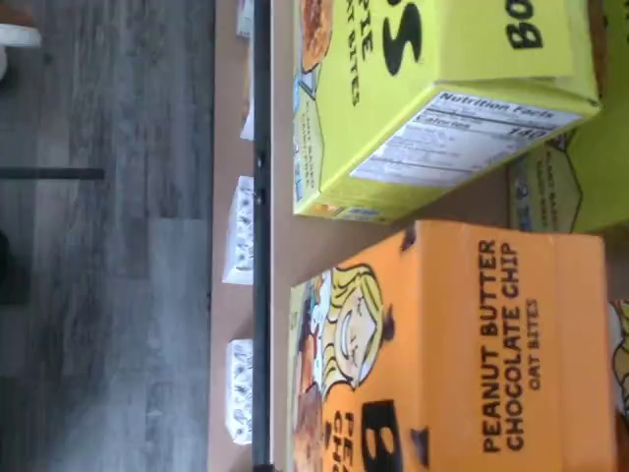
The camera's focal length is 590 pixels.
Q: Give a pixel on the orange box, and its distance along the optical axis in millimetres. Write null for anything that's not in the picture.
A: (462, 344), 132 mm
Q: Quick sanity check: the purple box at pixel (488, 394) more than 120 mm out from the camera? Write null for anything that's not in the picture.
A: null
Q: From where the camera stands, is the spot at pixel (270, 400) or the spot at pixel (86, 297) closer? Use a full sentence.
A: Of the spot at pixel (270, 400) and the spot at pixel (86, 297), the shallower in depth is the spot at pixel (270, 400).
